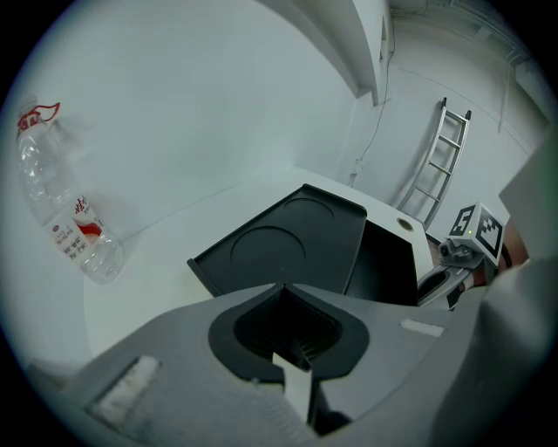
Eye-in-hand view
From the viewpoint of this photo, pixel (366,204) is 39 centimetres away.
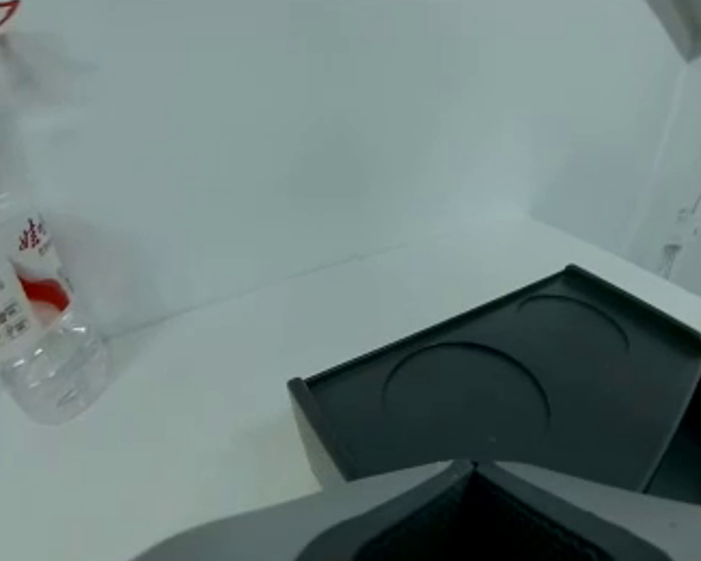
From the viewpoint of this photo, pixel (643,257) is 115 centimetres away.
